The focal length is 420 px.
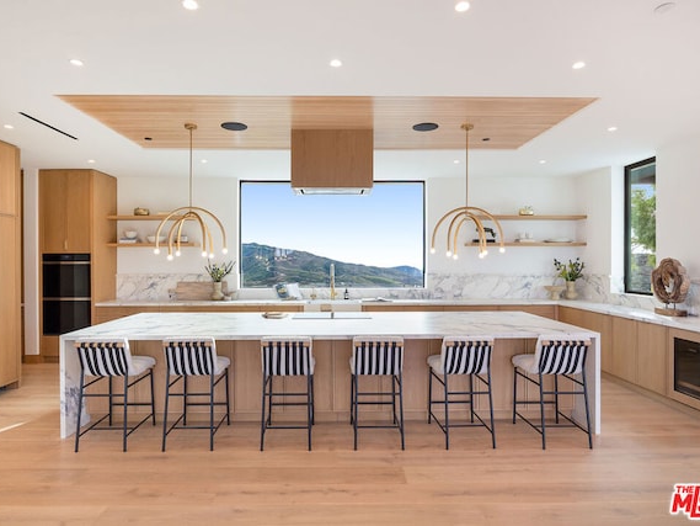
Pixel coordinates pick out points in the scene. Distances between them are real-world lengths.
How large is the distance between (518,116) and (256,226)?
14.3 feet

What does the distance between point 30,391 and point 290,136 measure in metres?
4.03

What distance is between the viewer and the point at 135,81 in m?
2.85

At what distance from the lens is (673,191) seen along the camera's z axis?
4693mm

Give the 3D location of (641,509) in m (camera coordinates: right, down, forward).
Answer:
(1.71, 1.44, 2.50)

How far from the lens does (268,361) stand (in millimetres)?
3141

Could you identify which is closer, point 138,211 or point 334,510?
point 334,510

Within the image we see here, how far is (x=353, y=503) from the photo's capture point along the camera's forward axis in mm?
2508

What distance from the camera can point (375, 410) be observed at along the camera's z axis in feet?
12.2

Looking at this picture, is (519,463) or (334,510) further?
(519,463)

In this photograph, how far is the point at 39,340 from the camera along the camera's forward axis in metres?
5.65

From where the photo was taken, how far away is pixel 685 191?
4533 millimetres

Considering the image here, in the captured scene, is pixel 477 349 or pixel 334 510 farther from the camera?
pixel 477 349

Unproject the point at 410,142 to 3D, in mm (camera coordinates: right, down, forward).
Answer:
(620, -1248, 4325)

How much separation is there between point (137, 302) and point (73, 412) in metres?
2.66

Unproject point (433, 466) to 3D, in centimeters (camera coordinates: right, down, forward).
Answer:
(59, 143, 296)

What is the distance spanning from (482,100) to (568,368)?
2.19 m

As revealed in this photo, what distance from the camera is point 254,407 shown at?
12.1 feet

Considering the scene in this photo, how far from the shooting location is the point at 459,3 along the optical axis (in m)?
2.08

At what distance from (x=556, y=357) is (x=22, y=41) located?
412cm

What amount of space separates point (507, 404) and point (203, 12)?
3757 mm

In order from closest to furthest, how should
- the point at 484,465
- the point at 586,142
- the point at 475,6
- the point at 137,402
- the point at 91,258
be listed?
the point at 475,6 < the point at 484,465 < the point at 137,402 < the point at 586,142 < the point at 91,258

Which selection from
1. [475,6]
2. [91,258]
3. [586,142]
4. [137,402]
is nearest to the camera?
[475,6]
